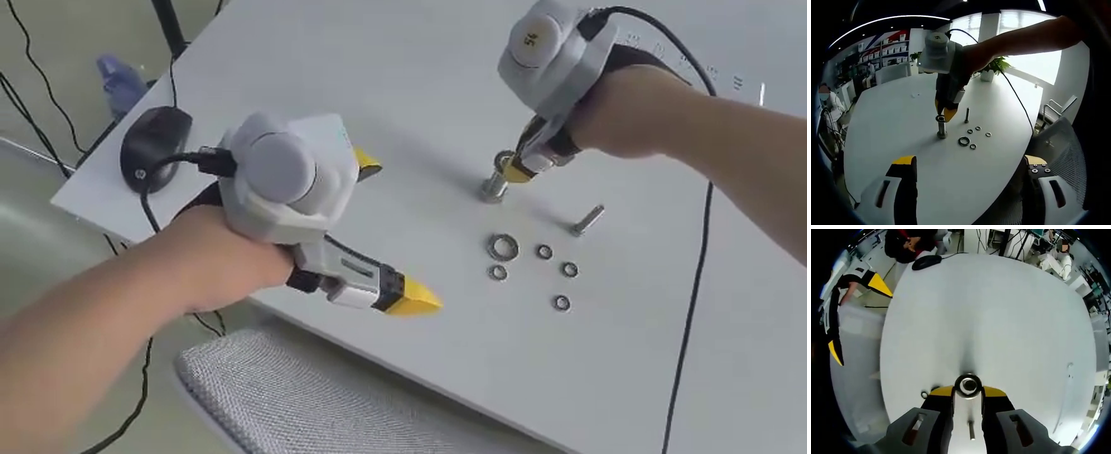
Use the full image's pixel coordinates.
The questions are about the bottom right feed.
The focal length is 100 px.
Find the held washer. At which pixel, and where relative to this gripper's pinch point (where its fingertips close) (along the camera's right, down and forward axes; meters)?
(968, 385), offset (0.001, -0.007, -0.001)

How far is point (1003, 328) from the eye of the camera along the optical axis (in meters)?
0.204

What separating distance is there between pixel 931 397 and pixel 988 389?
0.058 metres

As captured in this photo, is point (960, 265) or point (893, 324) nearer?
point (893, 324)

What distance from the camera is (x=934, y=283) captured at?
0.230 metres

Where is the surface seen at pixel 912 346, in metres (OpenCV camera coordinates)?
(-0.116, 0.006, 0.199)

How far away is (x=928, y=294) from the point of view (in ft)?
0.733

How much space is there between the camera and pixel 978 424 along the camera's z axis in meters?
0.166

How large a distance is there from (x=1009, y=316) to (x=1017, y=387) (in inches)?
6.37

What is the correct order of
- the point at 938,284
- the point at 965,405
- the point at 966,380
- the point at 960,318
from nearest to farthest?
the point at 966,380, the point at 965,405, the point at 960,318, the point at 938,284

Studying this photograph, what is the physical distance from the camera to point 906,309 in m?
0.217

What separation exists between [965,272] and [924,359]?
26.0 centimetres

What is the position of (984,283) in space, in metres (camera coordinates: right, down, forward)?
(0.054, -0.164, 0.229)

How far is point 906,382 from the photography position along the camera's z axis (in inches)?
7.23

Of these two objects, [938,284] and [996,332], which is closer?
[996,332]

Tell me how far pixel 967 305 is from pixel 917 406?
0.846 ft

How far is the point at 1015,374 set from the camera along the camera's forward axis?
0.610ft

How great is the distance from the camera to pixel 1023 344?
19.8 centimetres
